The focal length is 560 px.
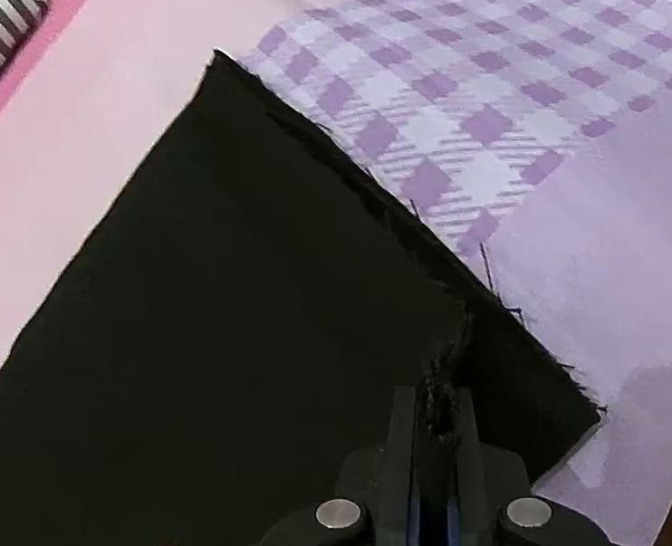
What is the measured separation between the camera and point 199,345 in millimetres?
171

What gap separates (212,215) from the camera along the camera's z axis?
186 millimetres

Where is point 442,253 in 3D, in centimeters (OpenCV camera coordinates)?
(2.7, -0.5, 13.9)

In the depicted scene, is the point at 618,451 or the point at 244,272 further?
the point at 244,272

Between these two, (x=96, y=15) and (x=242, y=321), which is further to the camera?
(x=96, y=15)

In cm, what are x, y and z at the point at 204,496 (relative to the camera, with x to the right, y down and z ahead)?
(-4.1, 6.6, 15.4)

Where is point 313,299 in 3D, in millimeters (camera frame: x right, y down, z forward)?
(-6, 7, 154)

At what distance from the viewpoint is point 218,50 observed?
214 millimetres

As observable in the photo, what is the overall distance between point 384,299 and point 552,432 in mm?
54

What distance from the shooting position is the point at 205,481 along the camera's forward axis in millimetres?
156

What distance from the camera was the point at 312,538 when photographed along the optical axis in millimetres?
73

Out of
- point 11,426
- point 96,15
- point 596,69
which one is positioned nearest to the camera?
point 596,69

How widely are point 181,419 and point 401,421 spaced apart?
0.092 metres

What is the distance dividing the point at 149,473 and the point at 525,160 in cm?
15.0

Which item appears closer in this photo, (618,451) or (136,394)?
(618,451)

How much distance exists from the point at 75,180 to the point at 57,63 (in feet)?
0.473

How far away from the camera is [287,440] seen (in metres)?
0.145

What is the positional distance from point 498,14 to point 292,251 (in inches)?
5.43

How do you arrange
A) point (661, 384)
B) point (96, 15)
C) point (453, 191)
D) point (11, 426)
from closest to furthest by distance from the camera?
point (661, 384) → point (453, 191) → point (11, 426) → point (96, 15)

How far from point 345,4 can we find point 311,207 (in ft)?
0.368

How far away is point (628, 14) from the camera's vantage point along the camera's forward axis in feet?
0.629

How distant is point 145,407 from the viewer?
177 millimetres

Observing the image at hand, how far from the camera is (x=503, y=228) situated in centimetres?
13.6
